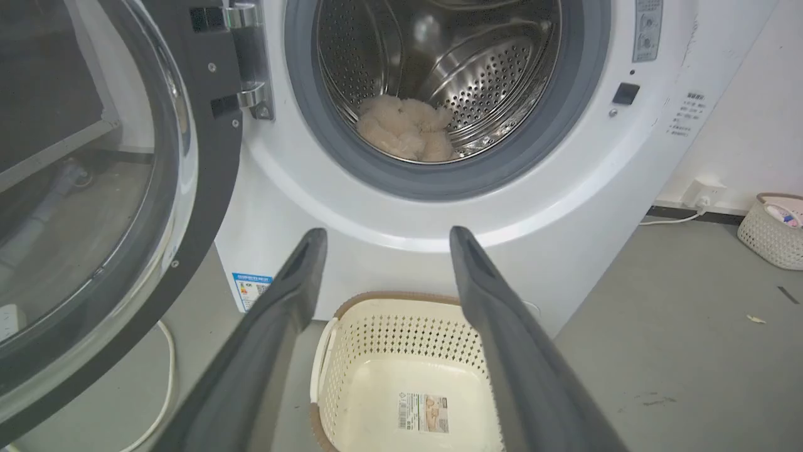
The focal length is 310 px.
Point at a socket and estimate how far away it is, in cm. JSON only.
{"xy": [706, 187], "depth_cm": 94.6}
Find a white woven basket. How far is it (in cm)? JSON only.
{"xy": [399, 387], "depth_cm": 52.3}
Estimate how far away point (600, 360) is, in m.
0.60
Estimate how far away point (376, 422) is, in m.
0.48
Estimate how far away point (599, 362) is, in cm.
59.7
